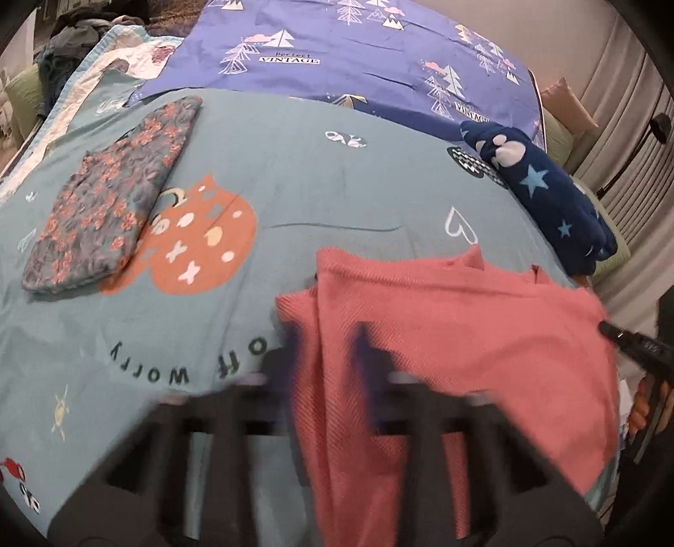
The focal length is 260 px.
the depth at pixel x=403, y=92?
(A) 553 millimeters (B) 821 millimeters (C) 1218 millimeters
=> (A) 553 millimeters
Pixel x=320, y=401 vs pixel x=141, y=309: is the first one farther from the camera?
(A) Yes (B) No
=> (B) No
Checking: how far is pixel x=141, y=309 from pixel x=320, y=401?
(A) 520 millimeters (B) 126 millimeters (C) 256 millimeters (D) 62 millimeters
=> (B) 126 millimeters
